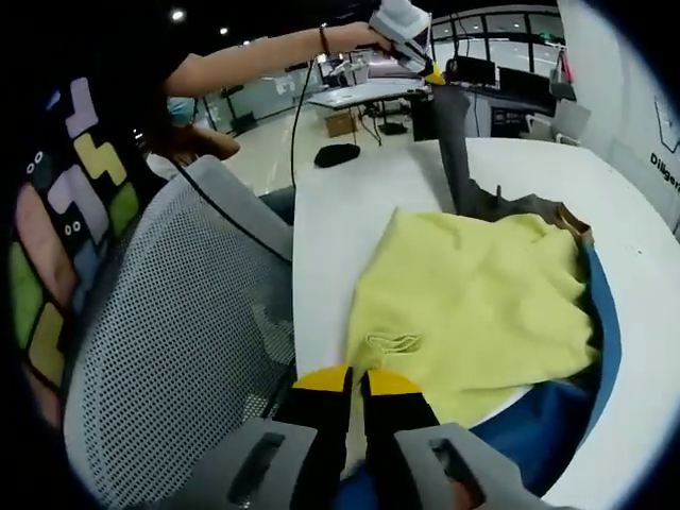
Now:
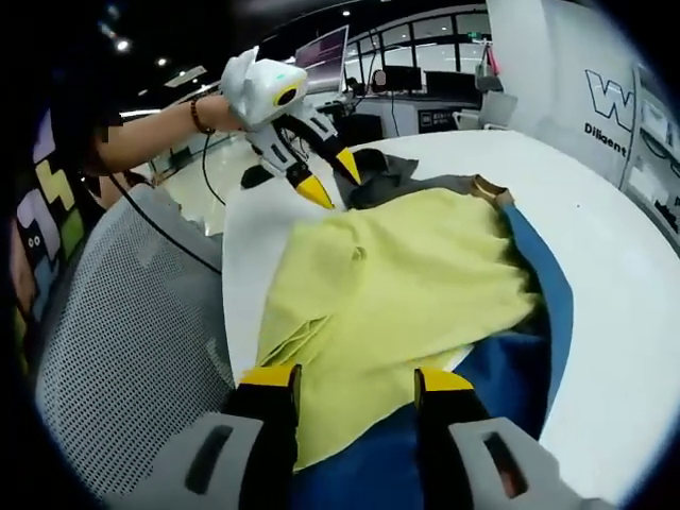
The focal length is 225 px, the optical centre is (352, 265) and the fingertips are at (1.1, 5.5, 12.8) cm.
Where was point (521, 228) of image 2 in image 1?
[597, 276]
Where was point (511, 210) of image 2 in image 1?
[591, 253]
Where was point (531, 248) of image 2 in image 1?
[602, 299]
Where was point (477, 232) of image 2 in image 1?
[560, 268]
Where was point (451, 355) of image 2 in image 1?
[513, 391]
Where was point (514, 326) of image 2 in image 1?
[570, 376]
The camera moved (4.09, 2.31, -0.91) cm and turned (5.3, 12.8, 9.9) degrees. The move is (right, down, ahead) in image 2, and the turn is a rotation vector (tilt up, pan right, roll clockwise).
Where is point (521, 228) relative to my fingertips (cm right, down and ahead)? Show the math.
In image 1: (597, 276)
Lens distortion: too large to triangulate
Depth ≈ 19.3 cm
Right of the camera ≈ 18.4 cm
Down from the camera ≈ -4.0 cm
From the fingertips = (right, down, depth) - fingertips = (18.4, -4.0, 19.3) - (1.1, 5.5, 12.8) = (17.3, -9.5, 6.5) cm
Is that point where the fingertips would close? no
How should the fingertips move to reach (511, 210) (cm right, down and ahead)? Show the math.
In image 1: (591, 253)
Lens distortion: too large to triangulate
Depth ≈ 21.5 cm
Right of the camera ≈ 19.0 cm
Down from the camera ≈ -6.6 cm
From the fingertips = (right, down, depth) - fingertips = (19.0, -6.6, 21.5) - (1.1, 5.5, 12.8) = (17.9, -12.1, 8.7) cm
Is that point where the fingertips would close? no
